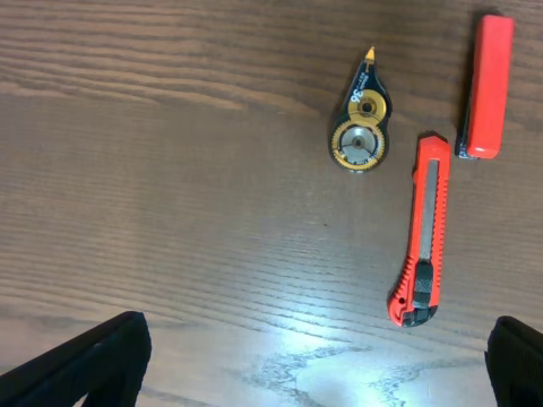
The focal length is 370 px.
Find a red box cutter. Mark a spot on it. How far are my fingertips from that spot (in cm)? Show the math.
Where the fingertips would meet: pixel (312, 334), depth ~ 9.5 cm
Red box cutter: pixel (415, 295), depth ~ 28.2 cm
Forward = object depth - fingertip depth = 28.2 - 9.5 = 18.7 cm
Right of the fingertips ~ 7.7 cm
Down from the fingertips ~ 3.7 cm
Total distance = sqrt(forward**2 + right**2 + down**2) = sqrt(18.7**2 + 7.7**2 + 3.7**2) = 20.6 cm
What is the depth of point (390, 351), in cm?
29.5
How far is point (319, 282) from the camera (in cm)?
29.9
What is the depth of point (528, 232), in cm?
28.6
